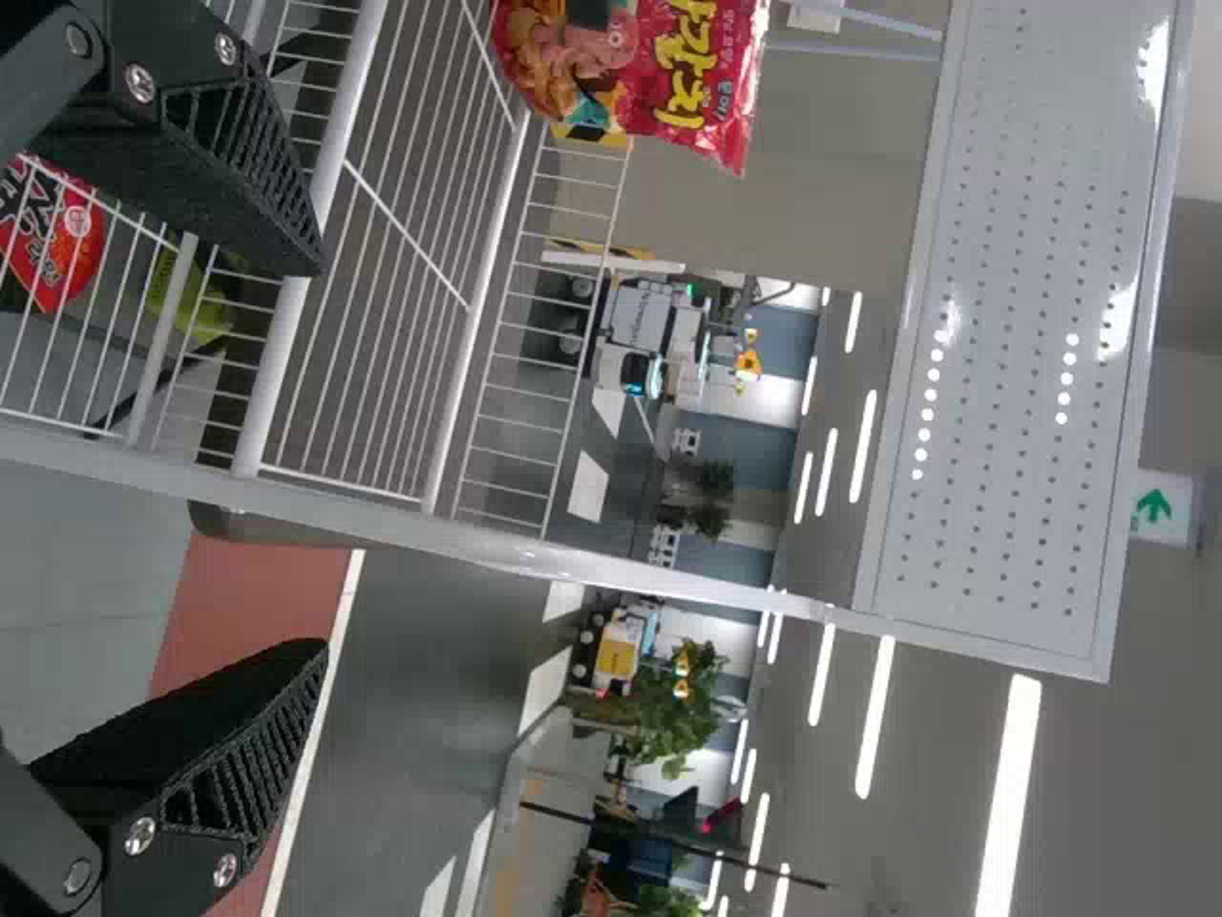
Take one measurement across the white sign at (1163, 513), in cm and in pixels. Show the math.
True size ≈ 23.3 cm
Endpoints: (1160, 544), (1169, 472)
Apparent size = √((1169 − 1160)² + (544 − 472)²) = 73 px
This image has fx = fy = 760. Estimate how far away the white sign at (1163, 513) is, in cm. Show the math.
Depth = focal length × true size / apparent size = 760 × 23.3 / 73 = 242.6 cm
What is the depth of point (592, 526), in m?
7.717
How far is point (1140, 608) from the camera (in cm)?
248.1
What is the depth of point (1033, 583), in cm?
56.3
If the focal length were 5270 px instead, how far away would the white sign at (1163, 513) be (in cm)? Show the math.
Depth = focal length × true size / apparent size = 5270 × 23.3 / 73 = 1682.1 cm
